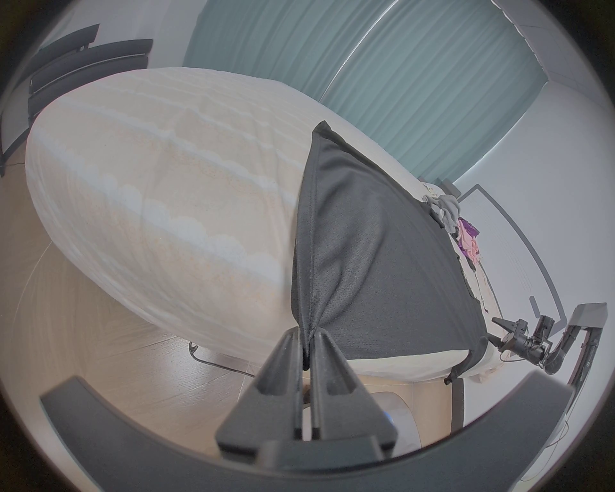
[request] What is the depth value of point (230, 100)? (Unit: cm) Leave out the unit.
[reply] 22.9
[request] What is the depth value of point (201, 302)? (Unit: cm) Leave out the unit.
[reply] 10.7
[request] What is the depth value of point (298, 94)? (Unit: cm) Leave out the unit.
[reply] 78.8
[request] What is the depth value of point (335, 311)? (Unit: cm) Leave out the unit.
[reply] 11.8
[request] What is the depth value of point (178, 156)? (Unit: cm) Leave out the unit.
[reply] 11.1
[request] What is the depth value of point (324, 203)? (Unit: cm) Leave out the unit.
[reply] 17.7
